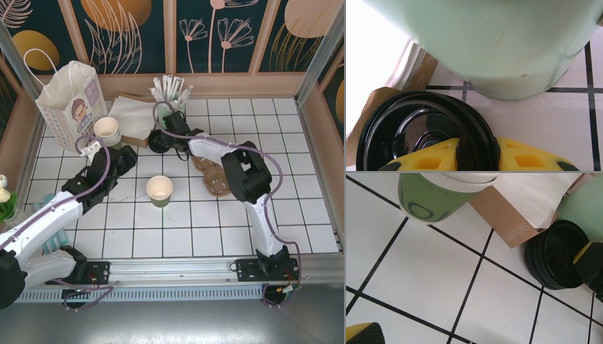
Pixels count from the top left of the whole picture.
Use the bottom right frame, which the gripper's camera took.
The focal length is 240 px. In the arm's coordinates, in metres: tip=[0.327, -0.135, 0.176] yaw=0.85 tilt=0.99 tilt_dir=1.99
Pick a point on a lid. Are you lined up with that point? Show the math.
Lid: at (554, 255)
Going straight down, the gripper lands at: (403, 342)
Gap right in the picture ≈ 0.176 m
Gap up in the picture ≈ 0.112 m
Picture right, in the arm's axes = (cos(yaw), sin(yaw)) = (cos(0.85), sin(0.85)) = (0.660, 0.751)
Picture up, in the arm's axes = (-sin(yaw), cos(yaw)) = (-0.751, 0.660)
Move = gap right × picture right + gap up × picture up = 0.176 × (0.660, 0.751) + 0.112 × (-0.751, 0.660) = (0.032, 0.206) m
New position = tip + move = (0.327, -0.135) + (0.032, 0.206) = (0.359, 0.071) m
Length of the move = √(0.032² + 0.206²) = 0.208 m
Lined up (within 0.02 m)? 0.208 ≥ 0.02, so no
